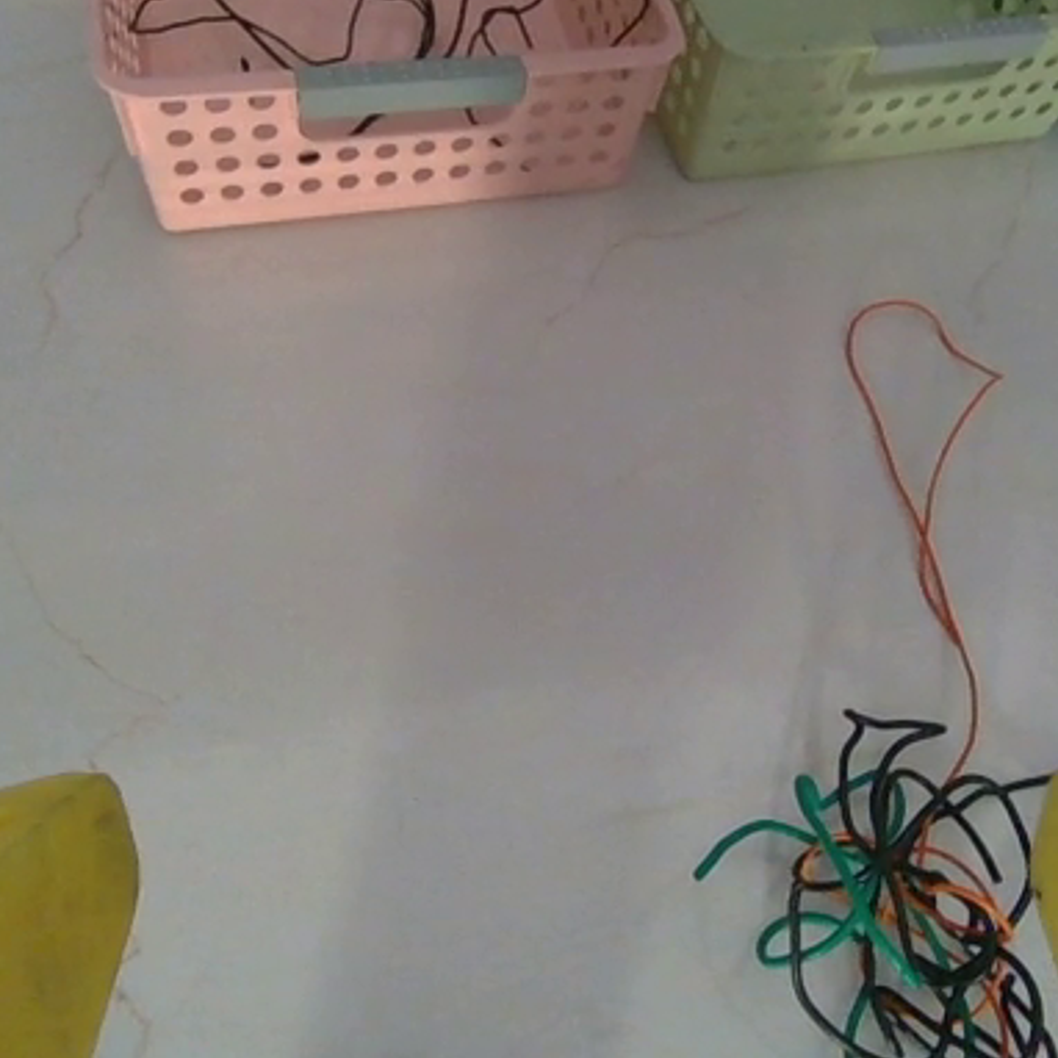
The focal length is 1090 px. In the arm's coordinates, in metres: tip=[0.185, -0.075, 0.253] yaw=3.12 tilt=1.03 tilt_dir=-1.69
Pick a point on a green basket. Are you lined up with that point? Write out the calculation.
Green basket: at (871, 78)
Spot straight below the gripper: (456, 1032)
Gap right in the picture ≈ 0.149 m
Gap up in the picture ≈ 0.332 m
Picture right, in the arm's axes = (cos(yaw), sin(yaw)) = (cos(3.12), sin(3.12)) = (-1.000, 0.022)
Picture up, in the arm's axes = (-sin(yaw), cos(yaw)) = (-0.022, -1.000)
Move = gap right × picture right + gap up × picture up = 0.149 × (-1.000, 0.022) + 0.332 × (-0.022, -1.000) = (-0.156, -0.329) m
New position = tip + move = (0.185, -0.075) + (-0.156, -0.329) = (0.029, -0.404) m
Length of the move = √((-0.156)² + (-0.329)²) = 0.364 m
Lined up (within 0.02 m)? 0.364 ≥ 0.02, so no
